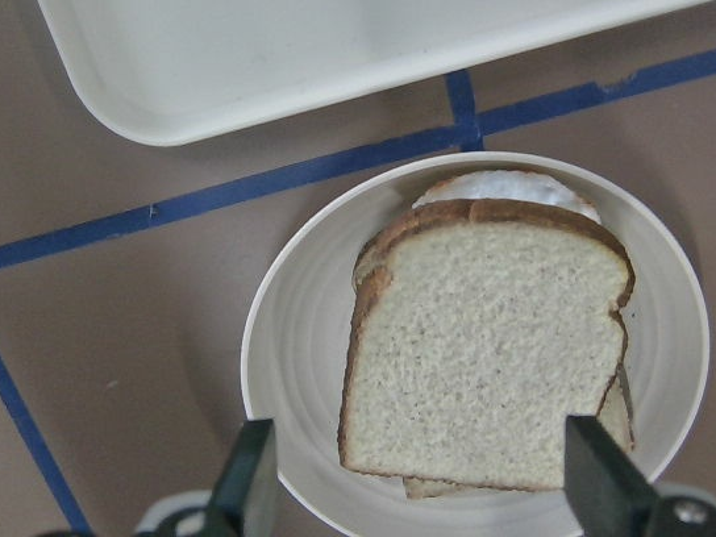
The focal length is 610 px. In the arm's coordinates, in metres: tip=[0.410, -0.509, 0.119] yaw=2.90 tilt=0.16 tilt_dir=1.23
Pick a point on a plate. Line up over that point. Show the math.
Plate: pixel (295, 345)
Going straight down, the gripper lands at: (408, 326)
Error right in the image ~ -0.050 m
Error up in the image ~ -0.024 m
Image right, in the arm's axes = (cos(yaw), sin(yaw)) = (cos(2.90), sin(2.90)) = (-0.971, 0.239)
Image up, in the arm's axes = (-sin(yaw), cos(yaw)) = (-0.239, -0.971)
Move = error right * image right + error up * image up = -0.050 * (-0.971, 0.239) + (-0.024) * (-0.239, -0.971) = (0.054, 0.011) m
New position = tip + move = (0.410, -0.509) + (0.054, 0.011) = (0.464, -0.498) m
Length of the move = sqrt(0.054**2 + 0.011**2) = 0.055 m
Lined up to begin with (within 0.02 m)? 0.055 >= 0.02, so no
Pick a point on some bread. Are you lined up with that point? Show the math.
Bread: pixel (488, 336)
Going straight down, the gripper lands at: (408, 326)
Error right in the image ~ 0.030 m
Error up in the image ~ -0.005 m
Image right, in the arm's axes = (cos(yaw), sin(yaw)) = (cos(2.90), sin(2.90)) = (-0.971, 0.239)
Image up, in the arm's axes = (-sin(yaw), cos(yaw)) = (-0.239, -0.971)
Move = error right * image right + error up * image up = 0.030 * (-0.971, 0.239) + (-0.005) * (-0.239, -0.971) = (-0.028, 0.012) m
New position = tip + move = (0.410, -0.509) + (-0.028, 0.012) = (0.382, -0.497) m
Length of the move = sqrt((-0.028)**2 + 0.012**2) = 0.030 m
Lined up (within 0.02 m)? 0.030 >= 0.02, so no
